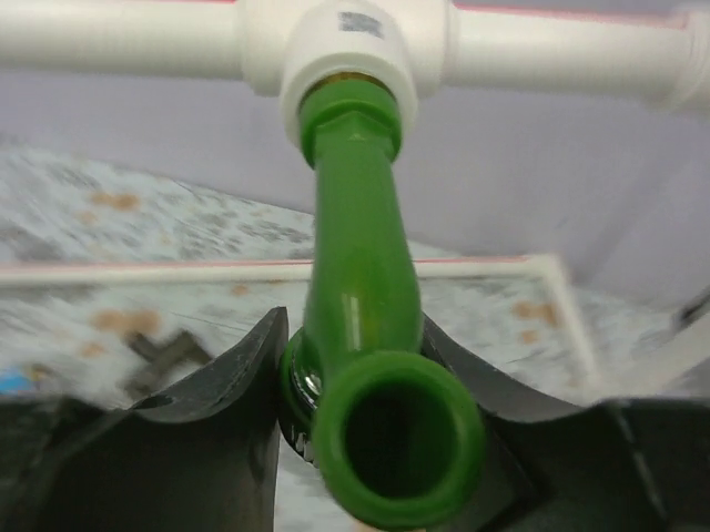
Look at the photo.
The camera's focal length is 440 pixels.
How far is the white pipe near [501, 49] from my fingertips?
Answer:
3.9 in
